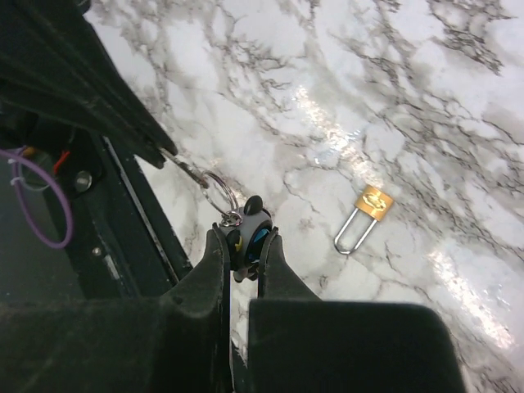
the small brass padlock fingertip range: 20.1 centimetres
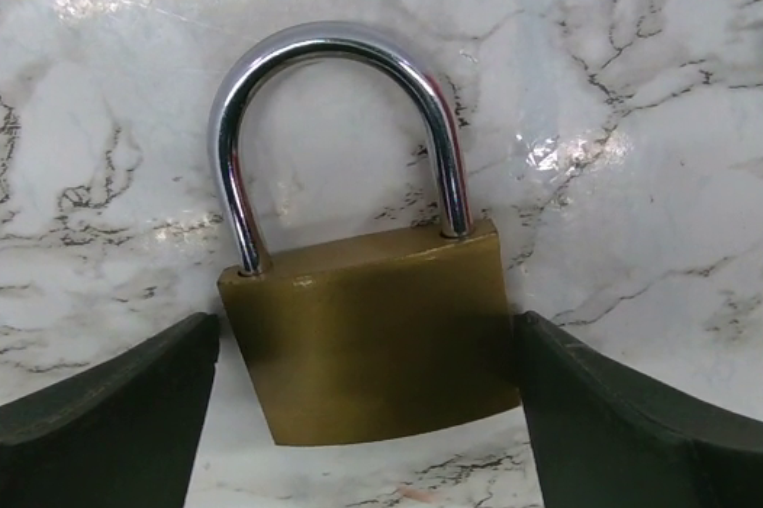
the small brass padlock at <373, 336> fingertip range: 1.3 centimetres
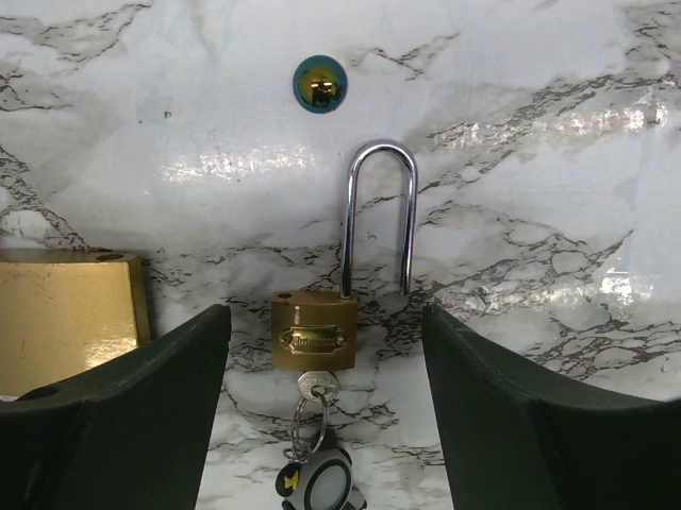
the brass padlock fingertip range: 0.8 centimetres
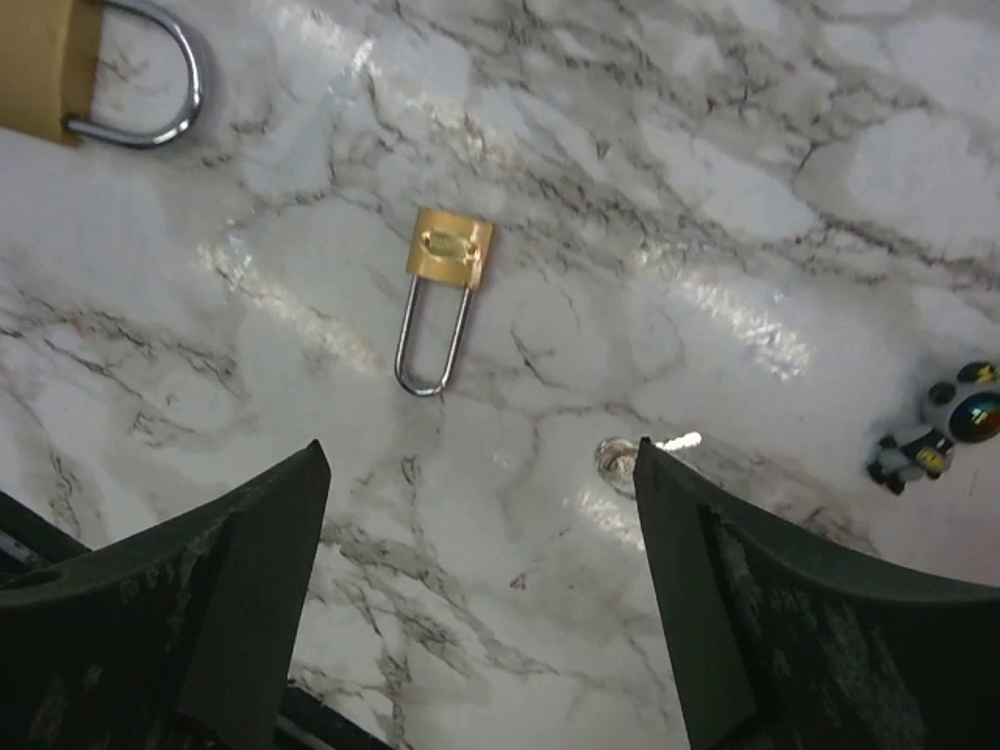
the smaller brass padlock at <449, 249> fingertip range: 10.9 centimetres
